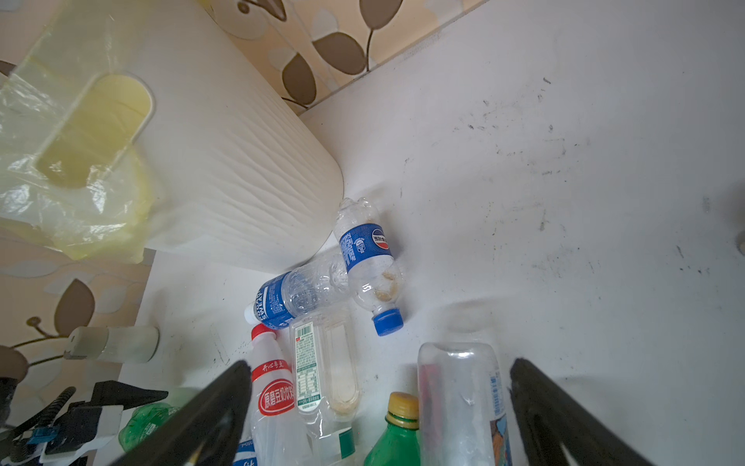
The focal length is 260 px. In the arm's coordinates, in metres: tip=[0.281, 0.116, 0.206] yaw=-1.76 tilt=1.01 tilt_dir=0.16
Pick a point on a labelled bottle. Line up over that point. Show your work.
Labelled bottle: pixel (309, 288)
Going straight down, the gripper lands at: (478, 371)
Offset right in the image ≈ -0.168 m
Offset up in the image ≈ 0.079 m
Image right, in the arm's axes = (cos(yaw), sin(yaw)) = (cos(-1.76), sin(-1.76)) = (-0.188, -0.982)
Image up, in the arm's axes = (-sin(yaw), cos(yaw)) = (0.982, -0.188)
Move = offset right × image right + offset up × image up = -0.168 × (-0.188, -0.982) + 0.079 × (0.982, -0.188) = (0.109, 0.150) m
Goal = tip + move = (0.281, 0.116) + (0.109, 0.150) = (0.390, 0.266) m
Distance to move = √(0.109² + 0.150²) = 0.185 m
Lined up already (within 0.02 m)? 0.185 ≥ 0.02, so no
